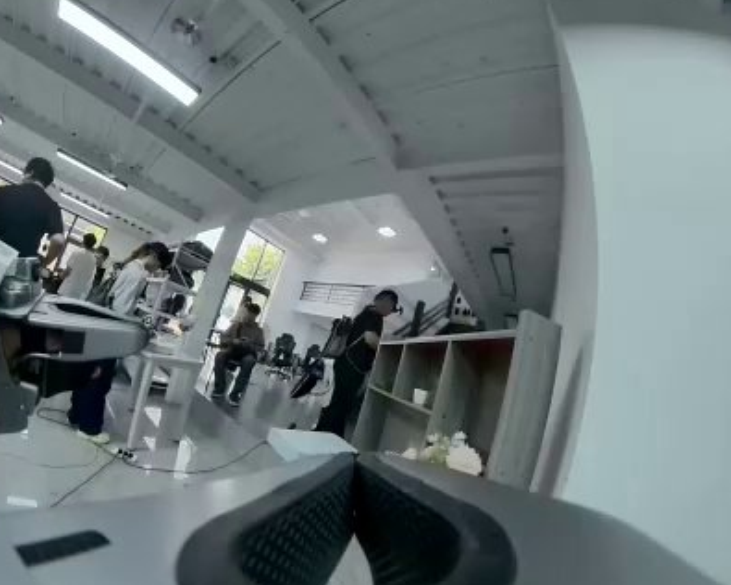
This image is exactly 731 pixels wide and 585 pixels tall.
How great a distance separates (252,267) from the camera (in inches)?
180.94

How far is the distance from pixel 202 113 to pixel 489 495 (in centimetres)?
325.3

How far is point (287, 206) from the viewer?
307.8cm

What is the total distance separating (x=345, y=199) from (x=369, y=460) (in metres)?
2.71

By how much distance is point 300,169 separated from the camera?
280.6cm

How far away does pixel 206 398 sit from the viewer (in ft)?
9.62

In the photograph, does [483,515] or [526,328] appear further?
[526,328]

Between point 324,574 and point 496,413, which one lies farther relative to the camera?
point 496,413

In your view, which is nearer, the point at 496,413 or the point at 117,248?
the point at 496,413

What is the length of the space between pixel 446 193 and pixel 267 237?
3306 mm

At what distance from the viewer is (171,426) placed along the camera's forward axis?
7.278 feet

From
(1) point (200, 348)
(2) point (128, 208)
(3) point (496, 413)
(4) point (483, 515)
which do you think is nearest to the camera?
(4) point (483, 515)

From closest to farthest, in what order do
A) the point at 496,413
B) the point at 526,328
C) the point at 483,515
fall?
the point at 483,515 → the point at 526,328 → the point at 496,413

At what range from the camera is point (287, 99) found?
195.8 centimetres

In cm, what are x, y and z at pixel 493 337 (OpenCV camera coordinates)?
(29.2, 10.0, 59.8)

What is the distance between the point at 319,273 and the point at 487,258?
2750mm

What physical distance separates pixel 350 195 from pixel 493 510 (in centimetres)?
269.8

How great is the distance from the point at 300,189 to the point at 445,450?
2.99 meters

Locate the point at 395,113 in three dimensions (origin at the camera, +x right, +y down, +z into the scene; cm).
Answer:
(21.8, -131.2, 188.3)

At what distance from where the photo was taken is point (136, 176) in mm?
3396

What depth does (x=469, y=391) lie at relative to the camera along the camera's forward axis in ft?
2.41

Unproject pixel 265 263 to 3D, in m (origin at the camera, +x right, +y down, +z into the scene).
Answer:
(-1.734, -0.517, 4.697)

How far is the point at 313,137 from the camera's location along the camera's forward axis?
2329 mm
